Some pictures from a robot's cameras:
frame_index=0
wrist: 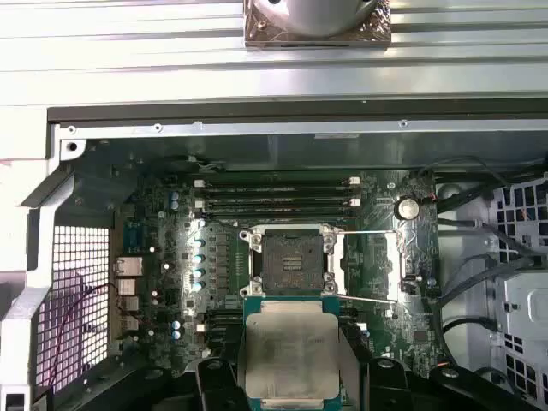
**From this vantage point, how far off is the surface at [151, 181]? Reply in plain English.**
The surface at [151, 181] appears at a camera distance of 33.9 cm.

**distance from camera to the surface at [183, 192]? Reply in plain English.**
Looking through the camera, the surface at [183, 192] is about 33.7 cm away.

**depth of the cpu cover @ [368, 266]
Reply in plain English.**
The camera depth at the cpu cover @ [368, 266] is 32.9 cm.

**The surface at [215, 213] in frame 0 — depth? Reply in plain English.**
The depth of the surface at [215, 213] in frame 0 is 33.3 cm.

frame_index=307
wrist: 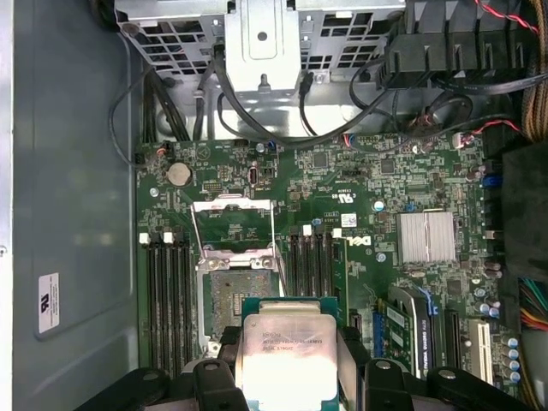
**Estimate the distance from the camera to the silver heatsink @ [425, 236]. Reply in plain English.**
Looking through the camera, the silver heatsink @ [425, 236] is about 28.1 cm away.

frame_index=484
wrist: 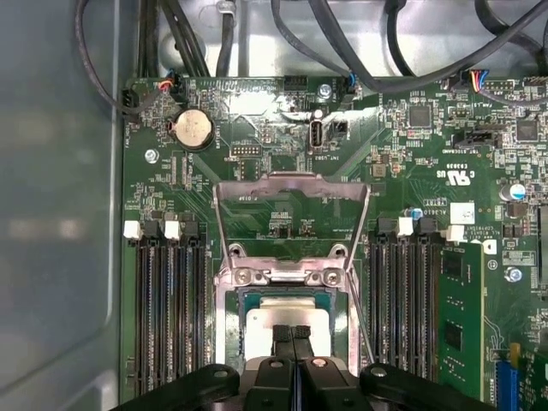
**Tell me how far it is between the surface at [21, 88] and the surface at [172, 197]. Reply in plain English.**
Between the surface at [21, 88] and the surface at [172, 197], the distance is 8.4 cm.

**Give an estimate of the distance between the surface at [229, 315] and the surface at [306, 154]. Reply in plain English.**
The 3D distance between the surface at [229, 315] and the surface at [306, 154] comes to 9.5 cm.

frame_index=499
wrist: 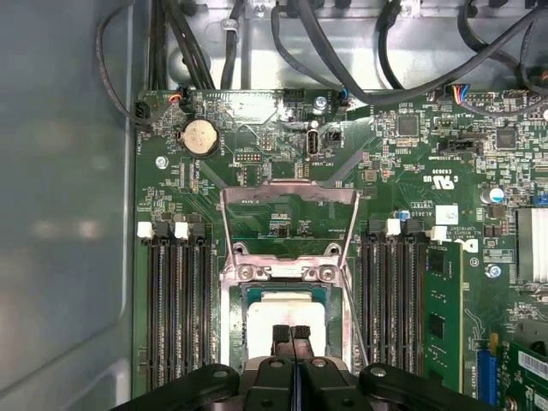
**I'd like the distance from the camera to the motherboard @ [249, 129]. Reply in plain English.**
As far as I can tell, the motherboard @ [249, 129] is 20.2 cm from the camera.

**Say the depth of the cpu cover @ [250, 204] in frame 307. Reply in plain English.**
The distance from the camera to the cpu cover @ [250, 204] in frame 307 is 24.6 cm.

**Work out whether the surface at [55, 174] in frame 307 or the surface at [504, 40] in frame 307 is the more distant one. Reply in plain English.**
Seen from the camera, of the surface at [55, 174] in frame 307 and the surface at [504, 40] in frame 307 the further one is the surface at [504, 40] in frame 307.

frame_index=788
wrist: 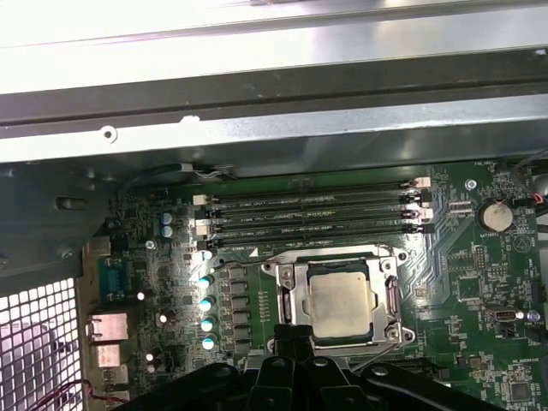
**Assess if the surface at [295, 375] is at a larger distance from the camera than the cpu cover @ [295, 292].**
Nope

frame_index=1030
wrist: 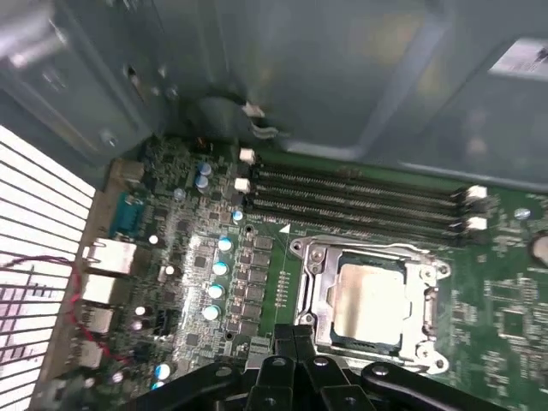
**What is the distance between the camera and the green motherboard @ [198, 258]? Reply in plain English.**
The green motherboard @ [198, 258] appears at a camera distance of 21.3 cm.

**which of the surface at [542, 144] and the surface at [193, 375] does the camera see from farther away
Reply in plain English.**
Measured from the camera, the farther of the surface at [542, 144] and the surface at [193, 375] is the surface at [542, 144].

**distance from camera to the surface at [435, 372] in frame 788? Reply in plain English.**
From the lens, the surface at [435, 372] in frame 788 is about 21.9 cm away.

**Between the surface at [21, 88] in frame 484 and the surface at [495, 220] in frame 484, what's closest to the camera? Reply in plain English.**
The surface at [21, 88] in frame 484 and the surface at [495, 220] in frame 484 differ in depth, and the closer of them is the surface at [21, 88] in frame 484.

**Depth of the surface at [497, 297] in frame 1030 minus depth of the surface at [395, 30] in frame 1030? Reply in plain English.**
Taking the surface at [395, 30] in frame 1030 as the reference, the surface at [497, 297] in frame 1030 is farther away by 8.5 cm.

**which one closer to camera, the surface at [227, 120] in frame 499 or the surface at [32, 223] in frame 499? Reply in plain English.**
Comparing the surface at [227, 120] in frame 499 and the surface at [32, 223] in frame 499, the smaller distance from the camera belongs to the surface at [32, 223] in frame 499.

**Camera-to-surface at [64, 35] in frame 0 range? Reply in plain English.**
The surface at [64, 35] in frame 0 lies at roughly 19.8 cm from the camera.

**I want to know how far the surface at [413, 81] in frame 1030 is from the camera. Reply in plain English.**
The surface at [413, 81] in frame 1030 has a depth from the camera of 15.0 cm.

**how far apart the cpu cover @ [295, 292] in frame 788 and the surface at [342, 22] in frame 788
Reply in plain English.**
The distance separating the cpu cover @ [295, 292] in frame 788 and the surface at [342, 22] in frame 788 is roughly 21.0 cm.

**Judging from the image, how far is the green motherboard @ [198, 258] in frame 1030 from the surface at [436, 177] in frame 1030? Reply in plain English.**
The estimated distance from the surface at [436, 177] in frame 1030 to the green motherboard @ [198, 258] in frame 1030 is 16.7 cm.

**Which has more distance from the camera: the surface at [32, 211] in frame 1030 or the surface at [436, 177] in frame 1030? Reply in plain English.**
Between the surface at [436, 177] in frame 1030 and the surface at [32, 211] in frame 1030, the object deeper in the scene is the surface at [436, 177] in frame 1030.

